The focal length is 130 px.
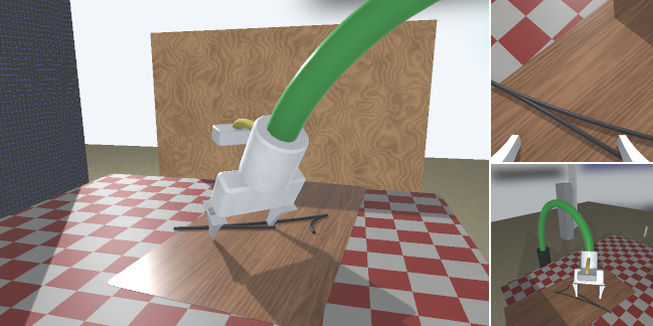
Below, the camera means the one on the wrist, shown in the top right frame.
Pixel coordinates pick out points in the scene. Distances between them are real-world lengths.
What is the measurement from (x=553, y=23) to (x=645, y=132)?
157 mm

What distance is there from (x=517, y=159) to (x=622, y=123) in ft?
0.36

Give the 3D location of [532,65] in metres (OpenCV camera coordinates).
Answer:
(-0.044, -0.018, 0.142)

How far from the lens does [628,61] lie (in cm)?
14.1

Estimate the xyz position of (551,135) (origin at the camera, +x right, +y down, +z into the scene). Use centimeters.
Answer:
(-2.0, 5.5, 12.7)

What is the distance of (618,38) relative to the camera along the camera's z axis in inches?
5.81

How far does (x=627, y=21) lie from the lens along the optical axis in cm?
15.2

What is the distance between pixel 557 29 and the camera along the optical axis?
0.15m

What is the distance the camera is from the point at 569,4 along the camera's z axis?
0.521 feet

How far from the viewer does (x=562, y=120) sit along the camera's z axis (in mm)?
125

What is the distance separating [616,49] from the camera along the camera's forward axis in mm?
145

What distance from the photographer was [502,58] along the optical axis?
0.477 ft

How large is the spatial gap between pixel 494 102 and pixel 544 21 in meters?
0.11

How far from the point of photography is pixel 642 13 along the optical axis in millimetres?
154

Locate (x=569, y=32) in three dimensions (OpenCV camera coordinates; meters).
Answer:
(-0.003, -0.058, 0.150)
